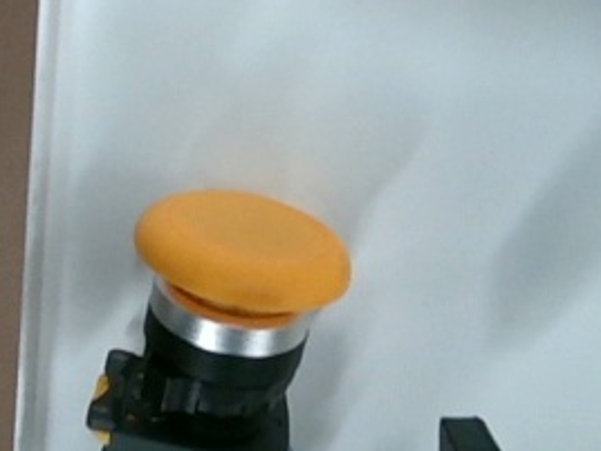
Distance to the spot at pixel (x=409, y=393) exceeds distance to the spot at pixel (x=415, y=12) by how much in mm? Format: JSON
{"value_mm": 33}
is the camera less than 100 mm away from the spot at pixel (x=281, y=169)
Format: JSON
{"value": false}
What's the distance from my viewpoint to the spot at pixel (x=106, y=389) in mm? Format: JSON
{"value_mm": 178}
